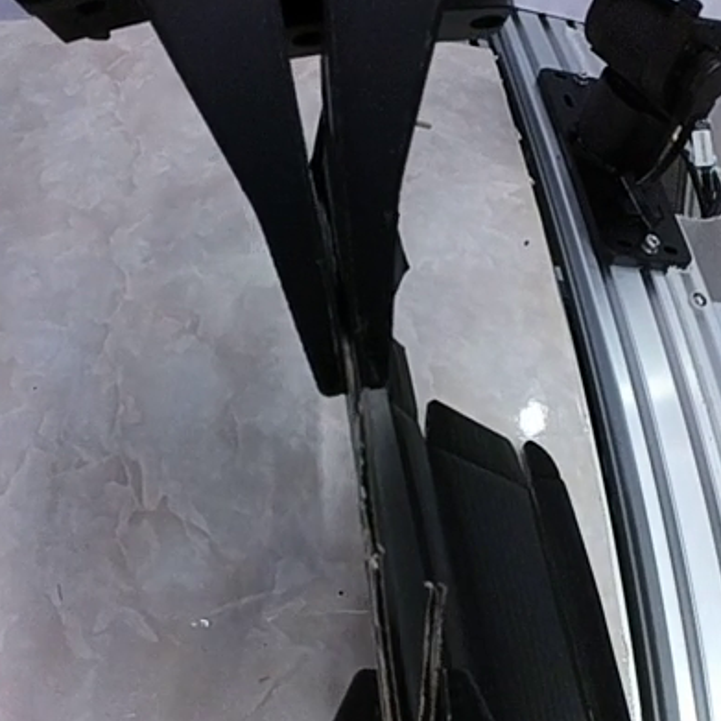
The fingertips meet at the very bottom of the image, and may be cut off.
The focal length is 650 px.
> How far does the box @ column 502, row 611 sit from the gripper fingertips, in centimetres?
14.1
